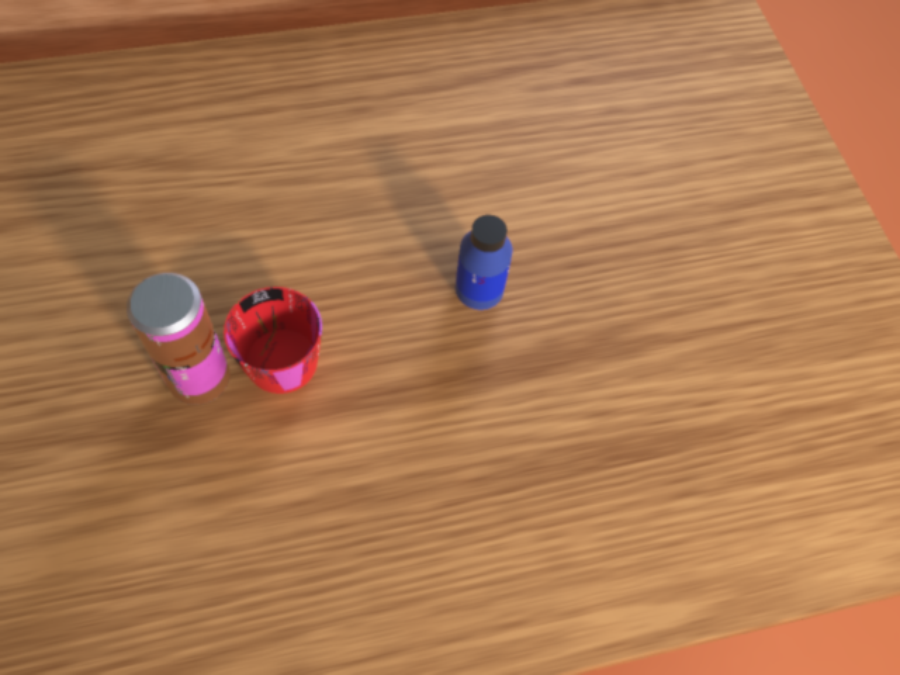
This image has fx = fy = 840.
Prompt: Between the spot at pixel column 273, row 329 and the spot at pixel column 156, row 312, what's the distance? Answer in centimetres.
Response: 15cm

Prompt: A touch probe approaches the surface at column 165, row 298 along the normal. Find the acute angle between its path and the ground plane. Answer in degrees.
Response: 90°

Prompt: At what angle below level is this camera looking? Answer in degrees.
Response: 62°

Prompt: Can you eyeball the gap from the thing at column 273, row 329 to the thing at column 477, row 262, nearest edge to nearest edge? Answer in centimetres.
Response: 13cm

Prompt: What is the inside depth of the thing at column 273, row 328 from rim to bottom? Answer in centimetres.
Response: 6cm

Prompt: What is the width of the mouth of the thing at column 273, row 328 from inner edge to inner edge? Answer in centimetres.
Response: 8cm

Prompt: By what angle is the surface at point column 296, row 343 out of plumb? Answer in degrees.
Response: 90°

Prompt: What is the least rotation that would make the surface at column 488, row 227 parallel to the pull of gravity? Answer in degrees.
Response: 90°

